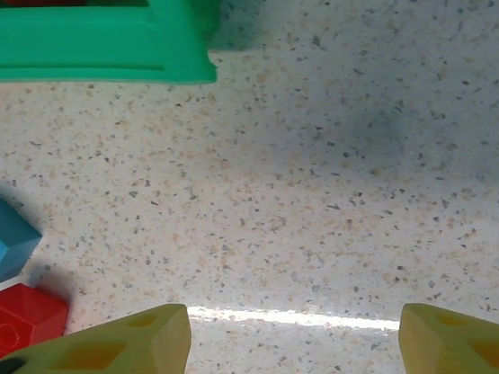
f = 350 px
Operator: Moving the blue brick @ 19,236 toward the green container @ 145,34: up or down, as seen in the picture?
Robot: up
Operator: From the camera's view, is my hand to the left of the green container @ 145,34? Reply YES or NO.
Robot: NO
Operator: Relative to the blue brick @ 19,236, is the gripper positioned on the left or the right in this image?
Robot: right
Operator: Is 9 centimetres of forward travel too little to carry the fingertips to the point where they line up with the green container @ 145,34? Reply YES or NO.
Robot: NO
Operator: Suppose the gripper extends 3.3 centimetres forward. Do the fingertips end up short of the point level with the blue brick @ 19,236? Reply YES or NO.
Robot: YES
